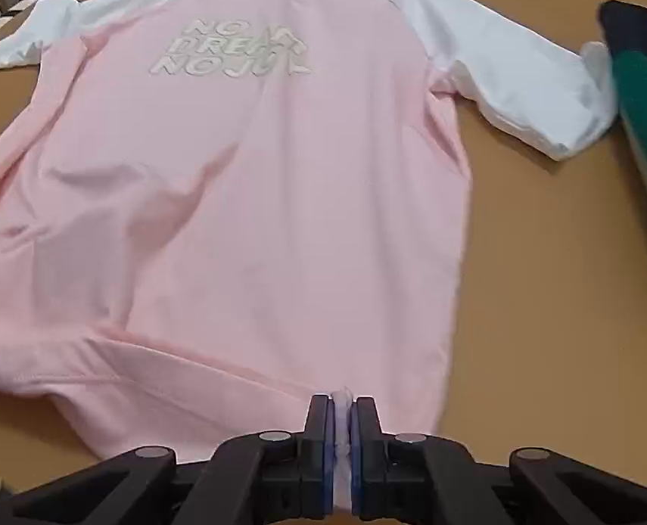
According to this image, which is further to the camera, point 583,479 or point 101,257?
point 101,257

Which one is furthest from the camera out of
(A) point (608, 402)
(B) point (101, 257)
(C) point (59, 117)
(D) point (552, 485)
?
(C) point (59, 117)

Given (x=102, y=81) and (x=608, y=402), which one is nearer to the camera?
(x=608, y=402)

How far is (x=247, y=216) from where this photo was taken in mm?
310

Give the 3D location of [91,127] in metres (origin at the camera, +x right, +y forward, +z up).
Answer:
(-0.164, 0.370, 0.096)

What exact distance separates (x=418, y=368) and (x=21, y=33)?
1.651 ft

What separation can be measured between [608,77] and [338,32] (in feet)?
0.712

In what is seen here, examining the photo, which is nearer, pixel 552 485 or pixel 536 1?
pixel 552 485

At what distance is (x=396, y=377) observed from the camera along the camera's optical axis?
0.797ft

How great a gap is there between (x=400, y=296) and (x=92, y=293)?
5.98 inches

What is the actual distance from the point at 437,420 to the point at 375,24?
0.343 meters

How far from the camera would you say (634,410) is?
0.229 m

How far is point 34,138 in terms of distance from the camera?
1.193 ft

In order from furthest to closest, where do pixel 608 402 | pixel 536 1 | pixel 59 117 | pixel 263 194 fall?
pixel 536 1
pixel 59 117
pixel 263 194
pixel 608 402

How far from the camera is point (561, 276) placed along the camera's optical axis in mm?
280

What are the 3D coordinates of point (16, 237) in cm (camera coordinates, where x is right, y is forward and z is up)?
(-17.5, 28.9, 1.5)

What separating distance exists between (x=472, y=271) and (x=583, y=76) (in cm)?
22.0

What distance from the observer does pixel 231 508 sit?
7.1 centimetres

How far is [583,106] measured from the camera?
363mm

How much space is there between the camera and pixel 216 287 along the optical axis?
0.913 ft

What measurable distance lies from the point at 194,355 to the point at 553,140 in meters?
0.252

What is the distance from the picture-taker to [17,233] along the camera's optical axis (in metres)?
0.294

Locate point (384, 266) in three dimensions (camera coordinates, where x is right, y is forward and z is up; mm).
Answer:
(30, 284, -2)
